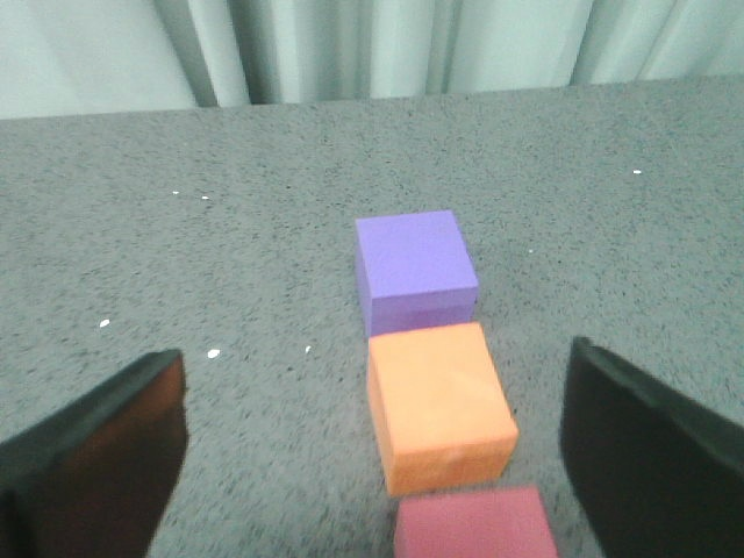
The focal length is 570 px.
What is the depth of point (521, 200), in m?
0.443
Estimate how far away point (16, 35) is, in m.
0.444
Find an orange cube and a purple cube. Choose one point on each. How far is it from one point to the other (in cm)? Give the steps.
Orange cube: at (445, 427), depth ≈ 25.8 cm
Purple cube: at (416, 281), depth ≈ 31.3 cm
Gap across the image ≈ 6.3 cm
Depth gap = 31.3 − 25.8 = 5.5 cm
Straight-line distance = √(gap across the image² + depth gap²) = √(6.3² + 5.5²) = 8.4 cm
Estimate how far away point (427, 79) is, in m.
0.547
